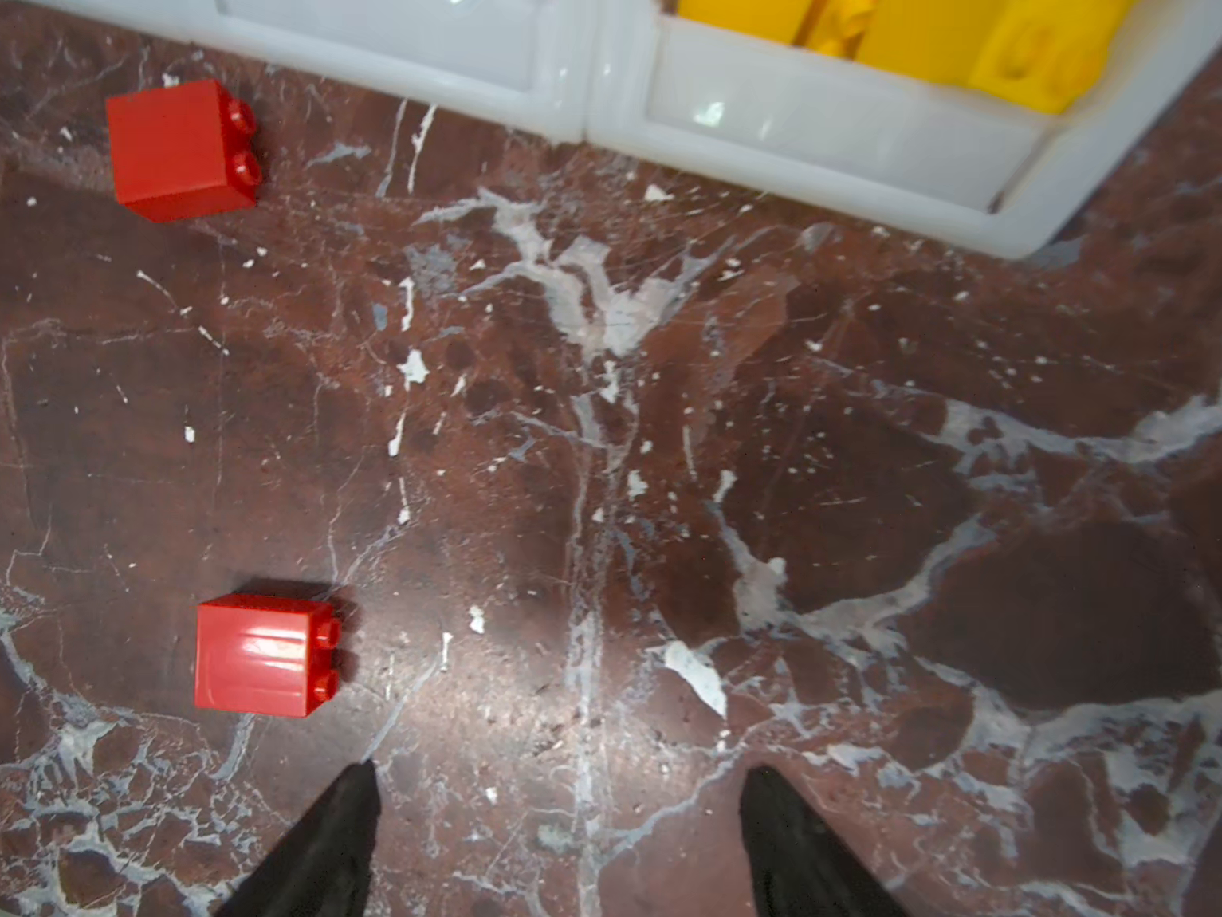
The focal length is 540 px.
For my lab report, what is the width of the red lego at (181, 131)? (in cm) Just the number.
4.3
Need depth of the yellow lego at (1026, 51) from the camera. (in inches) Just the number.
4.4
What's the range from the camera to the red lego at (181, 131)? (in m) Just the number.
0.171
